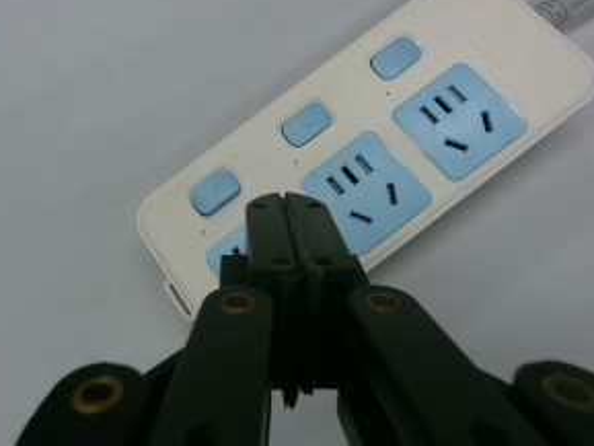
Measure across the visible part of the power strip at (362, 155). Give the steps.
Physical span ≈ 7.0 cm
Endpoints: (305, 78), (419, 231)
Span in the image = √((419 - 305)² + (231 - 78)²) = 191 px
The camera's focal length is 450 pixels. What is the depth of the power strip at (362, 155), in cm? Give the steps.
Distance = focal length × physical span / span in the image = 450 × 7.0 / 191 = 16.5 cm
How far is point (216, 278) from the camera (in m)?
0.157
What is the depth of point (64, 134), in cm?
21.6
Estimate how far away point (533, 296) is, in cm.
16.7
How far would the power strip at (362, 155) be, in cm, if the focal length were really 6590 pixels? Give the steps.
Distance = focal length × physical span / span in the image = 6590 × 7.0 / 191 = 241.5 cm
